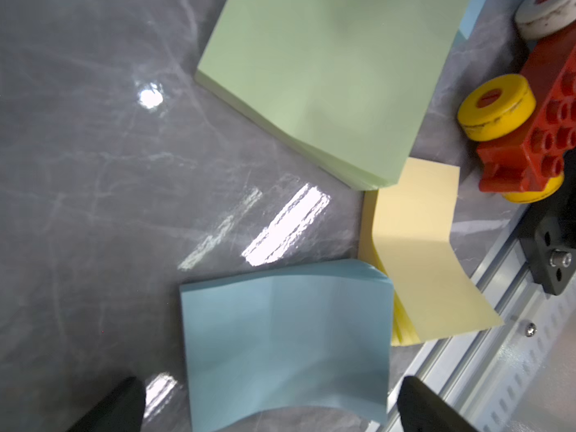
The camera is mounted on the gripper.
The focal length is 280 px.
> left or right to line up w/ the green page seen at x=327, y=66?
right
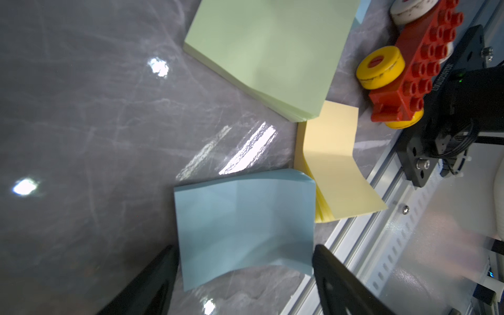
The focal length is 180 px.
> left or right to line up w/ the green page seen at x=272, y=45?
right
